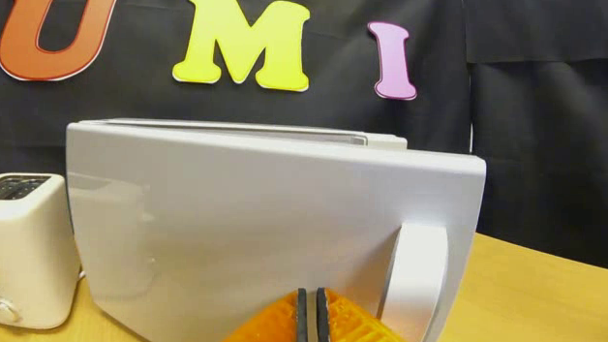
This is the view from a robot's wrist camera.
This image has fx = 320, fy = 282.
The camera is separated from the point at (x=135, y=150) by 6.6 in.
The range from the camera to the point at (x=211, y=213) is 6.1 in.
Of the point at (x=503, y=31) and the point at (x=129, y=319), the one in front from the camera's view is the point at (x=129, y=319).
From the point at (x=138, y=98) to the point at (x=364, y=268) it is 24.5 in.
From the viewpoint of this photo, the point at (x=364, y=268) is 5.4 in away.
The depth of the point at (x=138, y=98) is 22.7 in.
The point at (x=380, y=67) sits 33.0 in from the camera.
